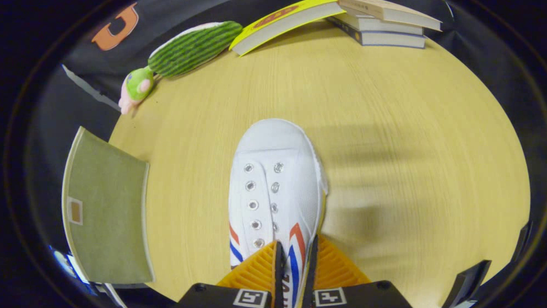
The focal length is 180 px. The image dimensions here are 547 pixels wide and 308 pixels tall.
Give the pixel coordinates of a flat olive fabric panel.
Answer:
(106, 212)

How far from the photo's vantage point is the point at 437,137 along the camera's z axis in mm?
142

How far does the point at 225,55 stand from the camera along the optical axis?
0.404m

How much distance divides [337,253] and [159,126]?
432 millimetres

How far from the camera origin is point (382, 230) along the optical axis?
12.8 centimetres

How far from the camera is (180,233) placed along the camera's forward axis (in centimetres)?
20.3

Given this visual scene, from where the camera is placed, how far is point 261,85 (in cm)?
27.6

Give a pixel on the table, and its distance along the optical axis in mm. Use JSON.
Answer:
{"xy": [401, 135], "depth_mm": 162}

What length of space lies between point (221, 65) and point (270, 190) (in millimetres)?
394

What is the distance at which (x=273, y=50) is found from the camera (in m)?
0.331

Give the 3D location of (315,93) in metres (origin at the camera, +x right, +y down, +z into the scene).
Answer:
(0.056, -0.097, 0.229)

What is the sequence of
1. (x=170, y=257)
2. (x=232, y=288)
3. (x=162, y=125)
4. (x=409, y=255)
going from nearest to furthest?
(x=232, y=288)
(x=409, y=255)
(x=170, y=257)
(x=162, y=125)

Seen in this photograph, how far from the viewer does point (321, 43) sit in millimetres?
298

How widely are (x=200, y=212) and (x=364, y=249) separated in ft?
0.654

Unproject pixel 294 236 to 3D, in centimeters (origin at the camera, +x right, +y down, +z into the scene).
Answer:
(1.5, 7.2, 12.1)

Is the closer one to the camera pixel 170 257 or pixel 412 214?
pixel 412 214

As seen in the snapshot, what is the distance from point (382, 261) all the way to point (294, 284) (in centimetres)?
8.8

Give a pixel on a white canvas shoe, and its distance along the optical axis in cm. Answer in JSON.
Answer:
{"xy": [274, 190], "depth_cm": 14.3}

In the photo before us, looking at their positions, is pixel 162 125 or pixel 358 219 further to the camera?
pixel 162 125

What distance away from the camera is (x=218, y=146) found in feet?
0.800
